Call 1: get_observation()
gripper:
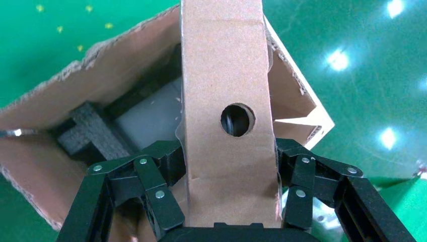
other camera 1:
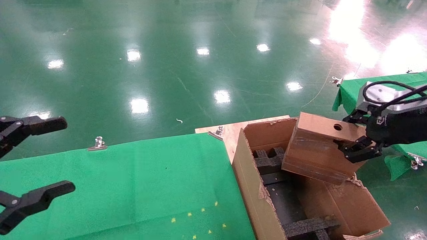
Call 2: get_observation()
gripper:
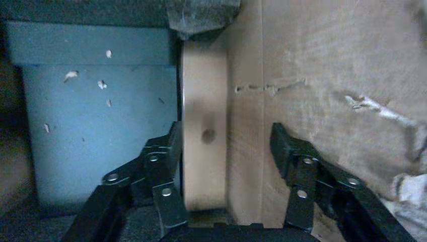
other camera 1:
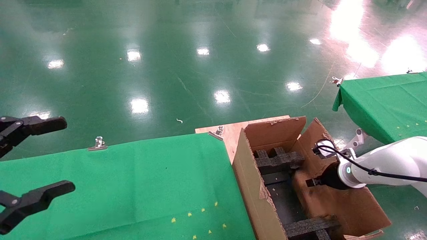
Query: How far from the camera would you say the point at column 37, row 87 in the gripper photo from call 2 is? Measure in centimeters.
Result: 22.4 centimetres.
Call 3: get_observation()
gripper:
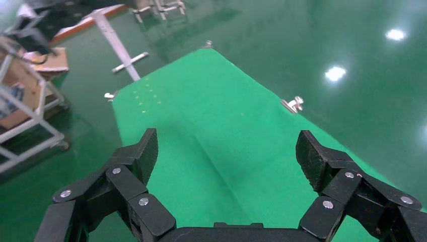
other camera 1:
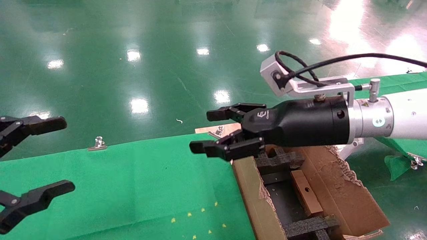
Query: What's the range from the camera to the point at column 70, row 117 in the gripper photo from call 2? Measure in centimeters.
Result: 23.5 centimetres.
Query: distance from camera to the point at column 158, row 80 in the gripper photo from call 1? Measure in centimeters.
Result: 52.2 centimetres.
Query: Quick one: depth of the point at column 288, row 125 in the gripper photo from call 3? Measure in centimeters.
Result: 71.2 centimetres.
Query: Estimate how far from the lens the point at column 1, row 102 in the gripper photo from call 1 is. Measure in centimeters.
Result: 44.5 centimetres.
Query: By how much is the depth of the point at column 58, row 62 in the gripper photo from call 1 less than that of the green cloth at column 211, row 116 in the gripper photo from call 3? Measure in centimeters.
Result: 40.0 centimetres.
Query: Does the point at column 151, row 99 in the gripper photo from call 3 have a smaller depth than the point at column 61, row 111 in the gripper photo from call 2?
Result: Nope.
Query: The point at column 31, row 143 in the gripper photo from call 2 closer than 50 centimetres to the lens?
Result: Yep.
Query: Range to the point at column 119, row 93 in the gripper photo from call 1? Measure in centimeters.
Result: 46.9 centimetres.
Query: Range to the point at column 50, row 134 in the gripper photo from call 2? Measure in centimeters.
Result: 23.4 centimetres.
